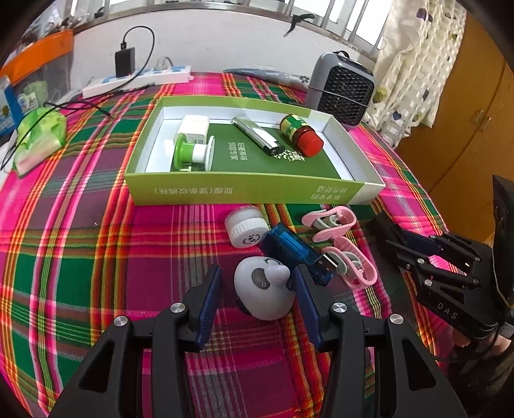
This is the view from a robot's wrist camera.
(1) If you stood in front of the camera looking at it, would the green box near x=341, y=159 be on your left?
Solution: Yes.
(2) If the green box near x=341, y=159 were pushed directly toward the centre of the photo, which way would it move in the image, right or left?
Solution: Left.
